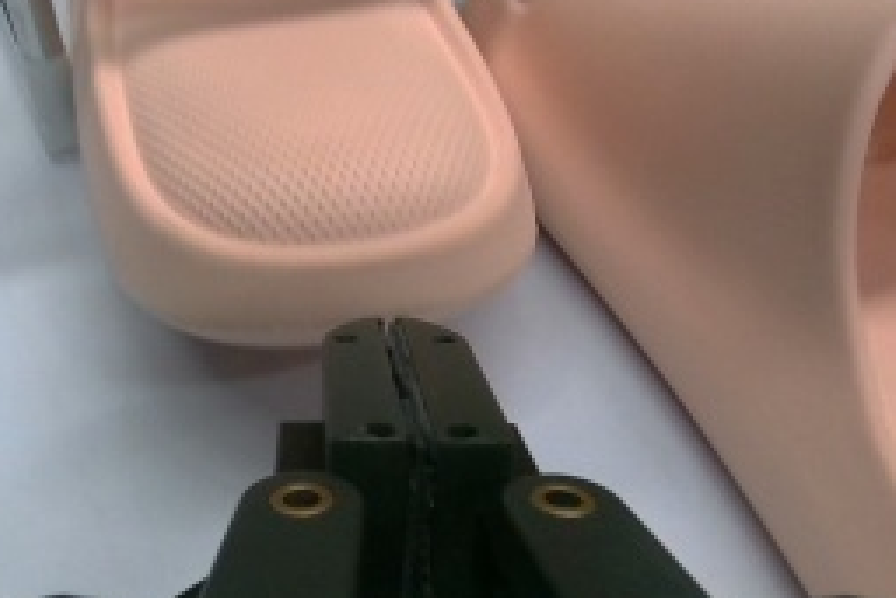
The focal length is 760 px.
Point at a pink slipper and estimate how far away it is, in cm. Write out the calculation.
Pixel: (299, 148)
Edge pixels: (82, 160), (519, 160)
Span in the image = 519 − 82 = 437 px
True span ≈ 8.5 cm
Depth = focal length × true span / span in the image = 760 × 8.5 / 437 = 14.8 cm
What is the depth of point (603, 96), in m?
0.164
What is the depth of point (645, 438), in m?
0.166
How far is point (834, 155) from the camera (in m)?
0.119
